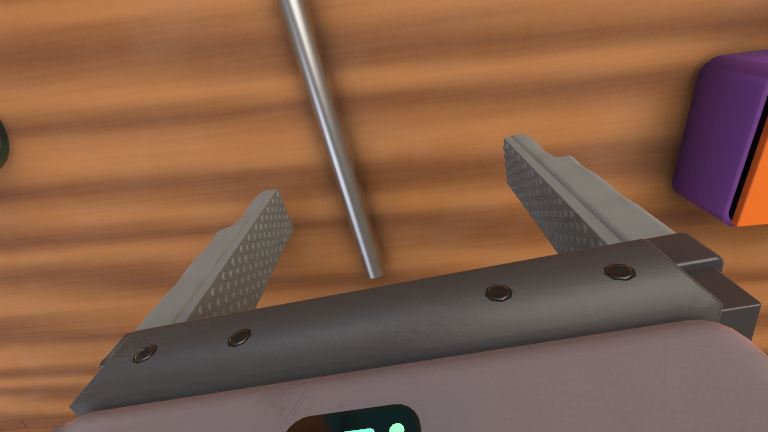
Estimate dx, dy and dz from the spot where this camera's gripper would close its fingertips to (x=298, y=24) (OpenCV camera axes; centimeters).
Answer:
(-5.1, -9.1, 2.1)

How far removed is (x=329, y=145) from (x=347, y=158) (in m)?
0.014

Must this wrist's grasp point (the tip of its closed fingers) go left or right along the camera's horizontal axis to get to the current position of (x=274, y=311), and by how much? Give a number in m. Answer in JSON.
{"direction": "left", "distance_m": 0.027}

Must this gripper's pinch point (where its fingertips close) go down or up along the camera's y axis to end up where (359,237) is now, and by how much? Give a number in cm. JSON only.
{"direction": "down", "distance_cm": 3.0}

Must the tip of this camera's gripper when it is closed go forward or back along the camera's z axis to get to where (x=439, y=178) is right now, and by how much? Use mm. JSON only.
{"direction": "forward", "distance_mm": 77}

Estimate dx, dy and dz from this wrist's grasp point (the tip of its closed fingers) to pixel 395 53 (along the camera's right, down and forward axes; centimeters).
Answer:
(0.3, -8.3, 4.1)

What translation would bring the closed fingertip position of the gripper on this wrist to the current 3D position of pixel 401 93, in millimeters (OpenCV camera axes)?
(7, -63, 51)

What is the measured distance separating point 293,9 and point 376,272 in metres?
0.179

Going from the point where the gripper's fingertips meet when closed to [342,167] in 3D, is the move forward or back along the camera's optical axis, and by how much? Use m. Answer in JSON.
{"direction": "forward", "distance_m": 0.059}

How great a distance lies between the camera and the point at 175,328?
3.21 inches

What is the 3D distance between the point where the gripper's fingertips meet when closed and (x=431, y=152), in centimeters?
8.0

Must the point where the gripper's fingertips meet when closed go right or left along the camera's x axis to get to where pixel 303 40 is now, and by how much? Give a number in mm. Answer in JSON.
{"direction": "left", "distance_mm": 49}

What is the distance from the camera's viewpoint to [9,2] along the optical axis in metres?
0.218

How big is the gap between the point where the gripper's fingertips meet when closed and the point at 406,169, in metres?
0.078

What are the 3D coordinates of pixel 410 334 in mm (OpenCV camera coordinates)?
(4, 20, 64)

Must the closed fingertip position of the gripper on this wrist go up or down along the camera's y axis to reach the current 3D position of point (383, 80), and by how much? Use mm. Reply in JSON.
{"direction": "up", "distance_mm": 70}

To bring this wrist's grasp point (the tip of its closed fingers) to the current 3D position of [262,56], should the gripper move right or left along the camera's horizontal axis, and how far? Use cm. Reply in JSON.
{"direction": "left", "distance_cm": 7.8}

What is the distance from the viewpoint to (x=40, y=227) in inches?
11.37

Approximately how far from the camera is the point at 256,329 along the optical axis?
7.5 cm
